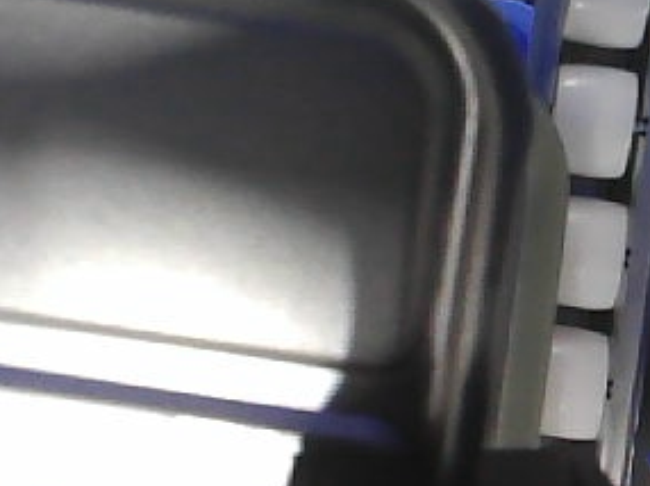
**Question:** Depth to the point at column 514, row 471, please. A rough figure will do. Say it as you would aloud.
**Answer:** Eleven centimetres

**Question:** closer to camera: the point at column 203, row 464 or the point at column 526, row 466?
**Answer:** The point at column 526, row 466

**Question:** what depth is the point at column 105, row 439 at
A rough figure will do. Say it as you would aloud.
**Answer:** Fourteen centimetres

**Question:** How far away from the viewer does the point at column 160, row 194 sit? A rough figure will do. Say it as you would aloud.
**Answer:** Thirteen centimetres

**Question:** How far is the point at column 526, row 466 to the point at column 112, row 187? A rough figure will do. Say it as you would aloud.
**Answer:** Six centimetres

